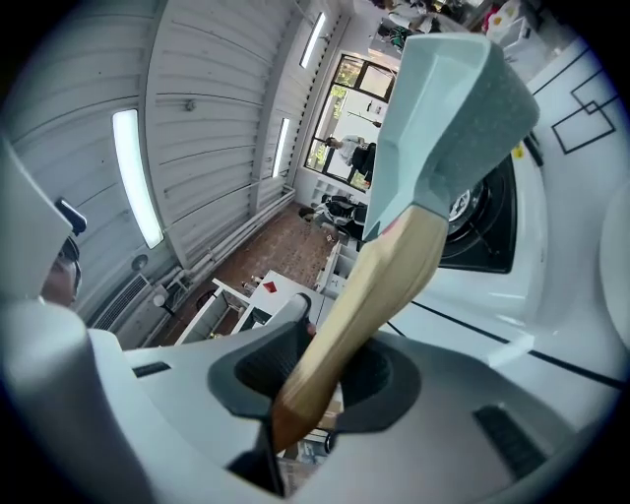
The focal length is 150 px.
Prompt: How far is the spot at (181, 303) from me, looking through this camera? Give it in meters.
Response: About 1.686 m from the camera.

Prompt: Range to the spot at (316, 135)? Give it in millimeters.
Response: Approximately 3531 mm.

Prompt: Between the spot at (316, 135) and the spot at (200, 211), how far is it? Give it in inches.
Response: That's roughly 139.2 in.

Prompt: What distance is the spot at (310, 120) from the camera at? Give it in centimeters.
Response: Its depth is about 322.4 cm.

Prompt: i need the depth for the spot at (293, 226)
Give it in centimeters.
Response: It's 375.6 cm away.

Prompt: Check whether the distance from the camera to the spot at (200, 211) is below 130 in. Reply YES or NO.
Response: YES

